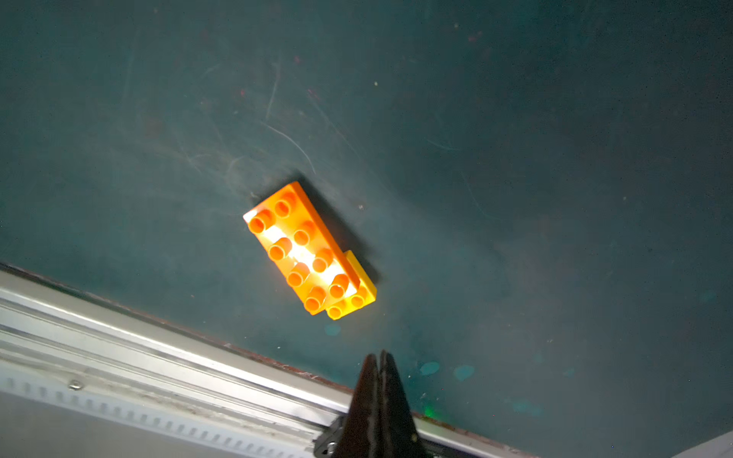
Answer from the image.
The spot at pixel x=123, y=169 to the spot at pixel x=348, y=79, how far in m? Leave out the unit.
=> 0.125
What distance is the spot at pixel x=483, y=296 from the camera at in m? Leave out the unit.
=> 0.174
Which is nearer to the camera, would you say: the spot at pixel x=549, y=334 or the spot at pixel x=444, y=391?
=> spot at pixel x=549, y=334
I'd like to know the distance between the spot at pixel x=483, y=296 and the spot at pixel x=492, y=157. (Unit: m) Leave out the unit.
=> 0.089
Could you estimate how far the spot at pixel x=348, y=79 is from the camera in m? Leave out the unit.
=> 0.116
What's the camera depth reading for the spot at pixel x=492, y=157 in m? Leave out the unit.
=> 0.132
